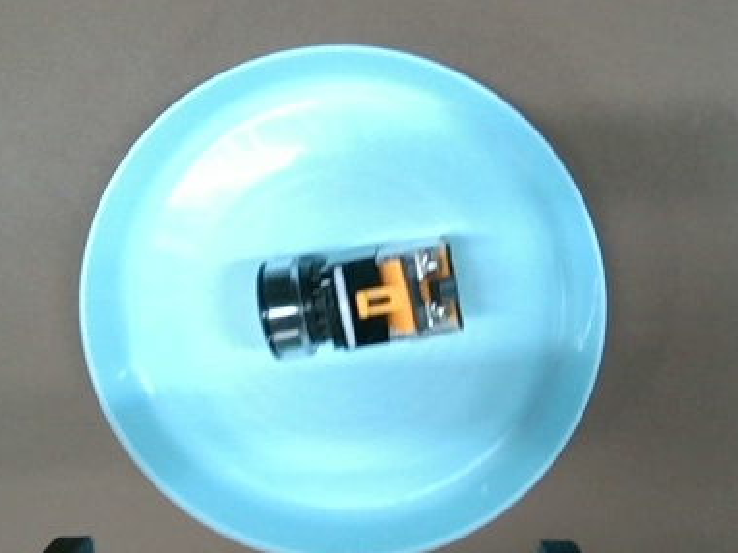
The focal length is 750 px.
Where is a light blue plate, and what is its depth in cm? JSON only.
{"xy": [364, 455], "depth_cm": 28.7}
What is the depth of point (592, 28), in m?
0.261
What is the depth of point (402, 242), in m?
0.270
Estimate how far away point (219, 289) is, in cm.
27.6
